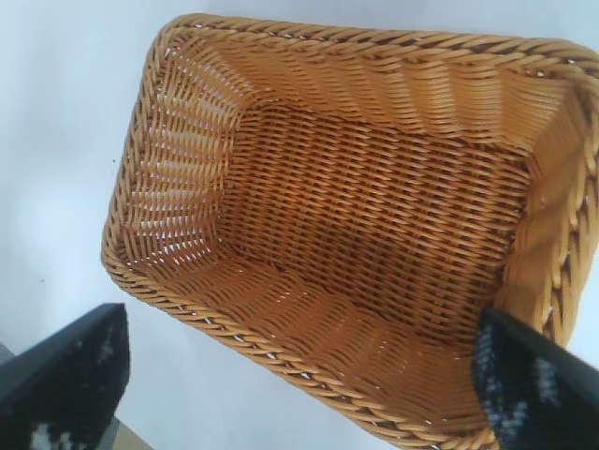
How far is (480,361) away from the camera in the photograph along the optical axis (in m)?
0.119

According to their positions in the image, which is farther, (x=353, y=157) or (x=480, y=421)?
(x=353, y=157)

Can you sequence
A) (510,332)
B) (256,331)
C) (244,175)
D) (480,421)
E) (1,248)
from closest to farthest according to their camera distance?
1. (510,332)
2. (480,421)
3. (256,331)
4. (244,175)
5. (1,248)

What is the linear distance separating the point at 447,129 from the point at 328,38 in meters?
0.092

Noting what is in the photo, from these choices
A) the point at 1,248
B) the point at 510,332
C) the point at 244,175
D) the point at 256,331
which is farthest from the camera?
the point at 1,248

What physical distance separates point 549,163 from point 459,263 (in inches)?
3.08

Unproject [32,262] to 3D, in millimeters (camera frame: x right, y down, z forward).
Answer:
(-280, 51, 501)

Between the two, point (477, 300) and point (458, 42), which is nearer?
point (458, 42)

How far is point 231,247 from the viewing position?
14.76 inches

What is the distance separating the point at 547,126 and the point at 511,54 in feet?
0.168

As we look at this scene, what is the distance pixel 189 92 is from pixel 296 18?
102mm

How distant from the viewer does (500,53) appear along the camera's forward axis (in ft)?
0.718

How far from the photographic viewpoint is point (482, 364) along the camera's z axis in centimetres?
11.8

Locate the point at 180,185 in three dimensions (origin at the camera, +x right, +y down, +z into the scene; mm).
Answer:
(-92, -21, 361)

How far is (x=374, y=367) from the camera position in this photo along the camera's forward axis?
26.3 centimetres

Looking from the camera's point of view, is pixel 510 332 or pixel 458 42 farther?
pixel 458 42

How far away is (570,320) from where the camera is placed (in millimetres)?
193

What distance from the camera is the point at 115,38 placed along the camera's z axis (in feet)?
1.551

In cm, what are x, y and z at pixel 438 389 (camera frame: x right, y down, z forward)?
(6.9, 9.0, 24.7)

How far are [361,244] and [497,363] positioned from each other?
21.3 cm

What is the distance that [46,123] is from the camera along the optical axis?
51.3 centimetres

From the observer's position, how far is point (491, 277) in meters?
0.282

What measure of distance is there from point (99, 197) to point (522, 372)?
437mm
